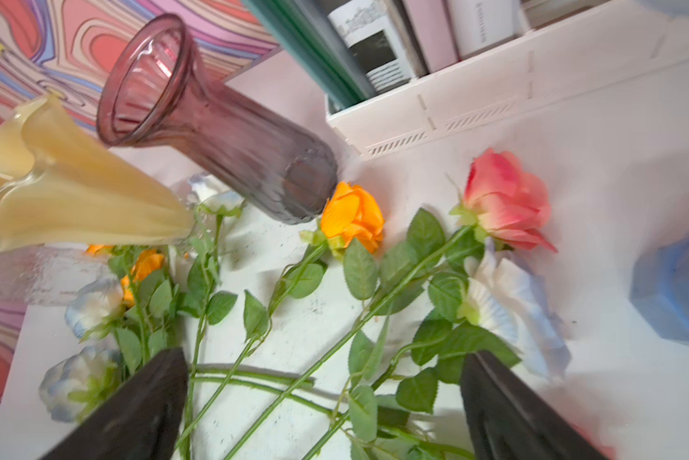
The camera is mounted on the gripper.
Operator: Viewed from the camera, which direction does the pink rose at (506, 195) move if it trades places with the yellow vase: left or right?
Robot: Left
Operator: After rotating the image 180 degrees, does the orange rose at (352, 217) appear to the left of the yellow vase?
Robot: Yes
Operator: Suppose the pink rose at (506, 195) and the orange rose at (352, 217) trade spots. Would the pink rose at (506, 195) then be the one farther right in the image?
Robot: No
